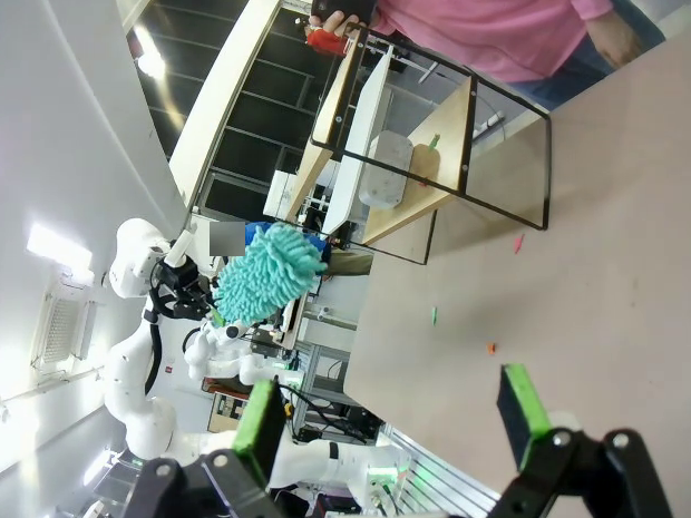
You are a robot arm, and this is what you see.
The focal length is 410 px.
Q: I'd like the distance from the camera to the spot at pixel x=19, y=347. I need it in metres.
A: The camera is 2.105 m from the spot at pixel x=19, y=347.
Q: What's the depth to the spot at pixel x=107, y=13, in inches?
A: Somewhere near 68.7 in.
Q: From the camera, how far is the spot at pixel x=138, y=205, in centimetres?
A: Depth: 374.3 cm.
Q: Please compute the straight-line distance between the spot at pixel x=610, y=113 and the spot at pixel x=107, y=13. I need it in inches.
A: I get 97.2 in.
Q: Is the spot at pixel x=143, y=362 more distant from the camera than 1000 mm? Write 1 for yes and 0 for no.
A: 0
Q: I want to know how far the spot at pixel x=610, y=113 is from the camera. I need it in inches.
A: That's 17.7 in.
